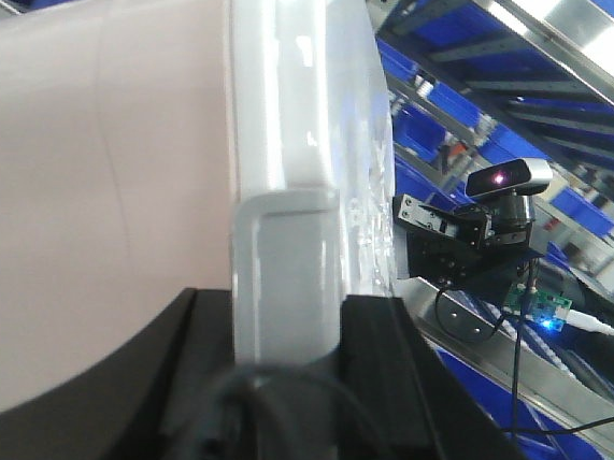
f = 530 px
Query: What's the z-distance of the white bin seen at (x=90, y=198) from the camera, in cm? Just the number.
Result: 14.4
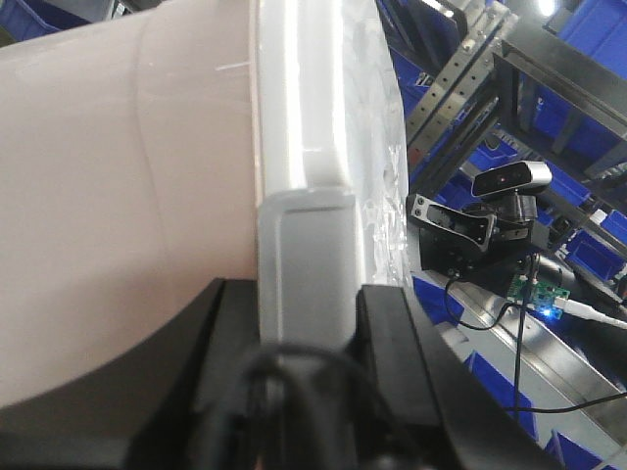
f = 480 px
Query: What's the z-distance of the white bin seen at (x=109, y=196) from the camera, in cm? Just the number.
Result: 13.8
